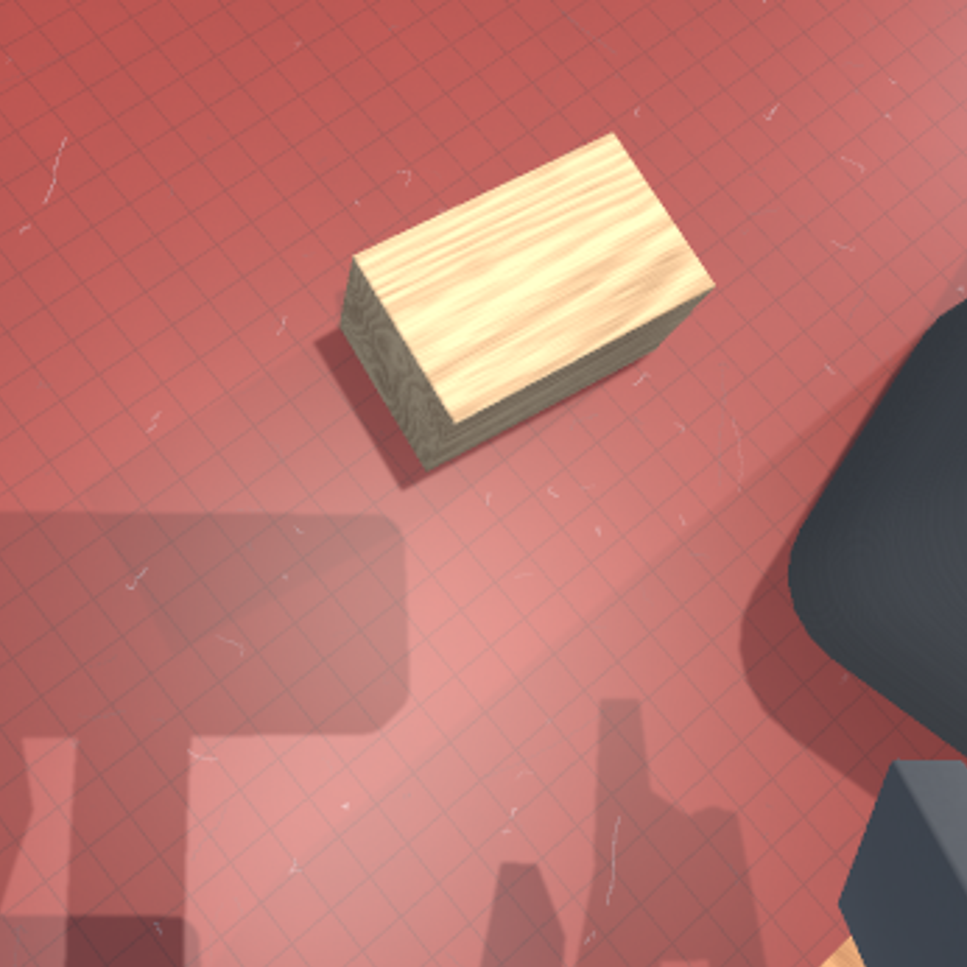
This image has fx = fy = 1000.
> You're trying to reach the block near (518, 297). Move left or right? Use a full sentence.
Compared with the jaws, the block near (518, 297) is off to the right.
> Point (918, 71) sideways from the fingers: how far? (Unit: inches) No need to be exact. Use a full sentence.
I need to move sideways to line up with point (918, 71), and the move is 5 in right.
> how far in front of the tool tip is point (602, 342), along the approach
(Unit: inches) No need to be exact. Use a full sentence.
Along the gripper's pointing direction, point (602, 342) lies ahead of the fingertips by 4 in.
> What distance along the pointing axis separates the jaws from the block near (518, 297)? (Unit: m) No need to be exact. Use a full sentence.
Counting only the direction the gripper points, the block near (518, 297) is ahead of the jaw tips by 0.11 m.
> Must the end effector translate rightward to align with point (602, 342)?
Yes
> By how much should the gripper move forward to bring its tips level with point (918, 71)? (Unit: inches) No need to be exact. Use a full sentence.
Only counting the approach direction, point (918, 71) is forward of the fingertip plane by 8 in.
